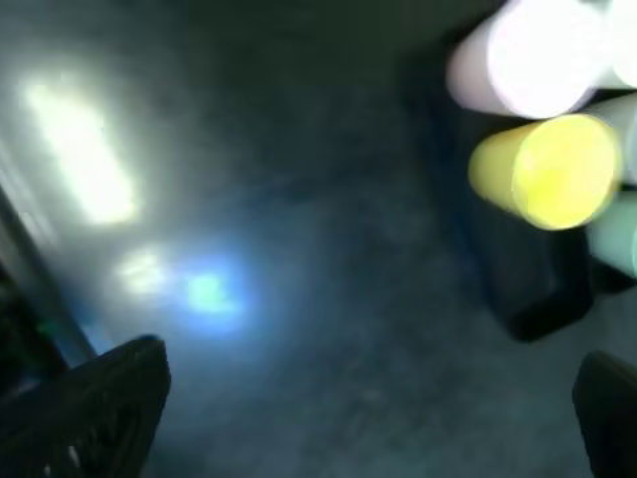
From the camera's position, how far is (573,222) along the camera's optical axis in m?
0.282

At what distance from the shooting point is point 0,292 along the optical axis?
30.5 cm

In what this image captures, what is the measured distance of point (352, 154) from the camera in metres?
0.336

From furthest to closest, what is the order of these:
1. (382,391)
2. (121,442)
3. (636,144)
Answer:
1. (382,391)
2. (636,144)
3. (121,442)

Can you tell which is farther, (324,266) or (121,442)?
(324,266)

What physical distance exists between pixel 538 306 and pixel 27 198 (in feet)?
1.371

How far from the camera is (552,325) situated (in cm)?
37.2

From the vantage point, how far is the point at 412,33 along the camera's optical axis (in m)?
0.326

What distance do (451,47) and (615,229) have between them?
0.625 ft

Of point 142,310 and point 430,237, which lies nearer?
point 142,310

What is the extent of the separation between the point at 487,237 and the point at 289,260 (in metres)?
0.174

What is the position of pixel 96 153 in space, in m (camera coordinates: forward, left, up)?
(0.301, 0.150, 0.058)

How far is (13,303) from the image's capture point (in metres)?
0.308

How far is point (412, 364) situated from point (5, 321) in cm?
31.1

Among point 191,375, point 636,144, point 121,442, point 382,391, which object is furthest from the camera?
point 382,391

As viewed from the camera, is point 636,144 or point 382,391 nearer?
point 636,144

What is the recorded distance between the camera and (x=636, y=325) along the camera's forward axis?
41.1 cm

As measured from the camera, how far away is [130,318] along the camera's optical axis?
1.068ft

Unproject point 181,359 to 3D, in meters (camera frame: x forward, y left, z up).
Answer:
(0.339, 0.105, -0.093)

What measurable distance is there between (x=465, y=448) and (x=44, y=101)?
17.71 inches

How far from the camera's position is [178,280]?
328 mm

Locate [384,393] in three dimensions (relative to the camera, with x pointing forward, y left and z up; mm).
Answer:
(380, -59, -138)

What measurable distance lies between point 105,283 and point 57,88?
134 millimetres
